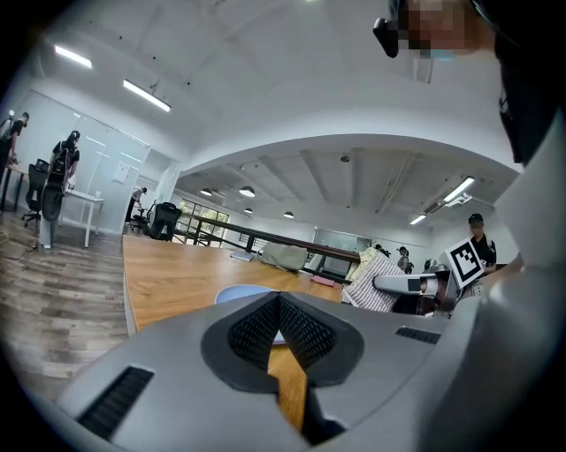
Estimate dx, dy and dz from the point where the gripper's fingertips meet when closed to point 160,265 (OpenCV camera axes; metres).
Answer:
(-0.446, 0.088, 0.267)

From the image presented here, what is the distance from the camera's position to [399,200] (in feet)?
13.09

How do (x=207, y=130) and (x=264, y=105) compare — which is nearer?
(x=264, y=105)

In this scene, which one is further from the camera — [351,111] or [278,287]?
[351,111]

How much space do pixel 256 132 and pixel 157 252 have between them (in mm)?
2118

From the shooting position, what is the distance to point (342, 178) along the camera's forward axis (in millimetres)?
3976

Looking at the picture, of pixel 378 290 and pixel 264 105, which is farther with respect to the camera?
pixel 264 105

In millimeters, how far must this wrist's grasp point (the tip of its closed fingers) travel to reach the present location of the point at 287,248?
846

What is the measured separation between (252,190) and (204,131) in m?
2.30

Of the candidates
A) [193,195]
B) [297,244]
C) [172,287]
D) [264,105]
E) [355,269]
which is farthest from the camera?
[193,195]

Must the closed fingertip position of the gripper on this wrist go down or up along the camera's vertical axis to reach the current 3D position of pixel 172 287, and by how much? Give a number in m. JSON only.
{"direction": "down", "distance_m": 0.115}

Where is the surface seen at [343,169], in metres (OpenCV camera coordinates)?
(1.857, -1.695, 3.590)

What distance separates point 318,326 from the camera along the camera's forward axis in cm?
6.3

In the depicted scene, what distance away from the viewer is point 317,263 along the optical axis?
17.285 ft

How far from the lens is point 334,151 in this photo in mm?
3022

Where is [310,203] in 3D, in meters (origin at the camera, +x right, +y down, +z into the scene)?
(1.363, -1.068, 6.000)

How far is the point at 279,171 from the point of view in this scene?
4.51 meters

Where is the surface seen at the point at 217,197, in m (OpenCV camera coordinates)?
(-2.953, -1.377, 5.831)

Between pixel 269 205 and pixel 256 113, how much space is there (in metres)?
4.31

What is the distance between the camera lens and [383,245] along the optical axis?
478.2 centimetres

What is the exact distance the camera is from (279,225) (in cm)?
605.9

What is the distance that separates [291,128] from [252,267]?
171.4cm

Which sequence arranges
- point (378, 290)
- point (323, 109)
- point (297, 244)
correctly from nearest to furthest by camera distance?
point (378, 290)
point (297, 244)
point (323, 109)

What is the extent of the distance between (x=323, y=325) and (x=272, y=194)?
20.209 feet

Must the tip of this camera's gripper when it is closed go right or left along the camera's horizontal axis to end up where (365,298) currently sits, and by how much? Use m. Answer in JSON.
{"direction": "right", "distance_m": 0.136}

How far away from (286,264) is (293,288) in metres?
0.30

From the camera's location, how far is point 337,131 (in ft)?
3.85
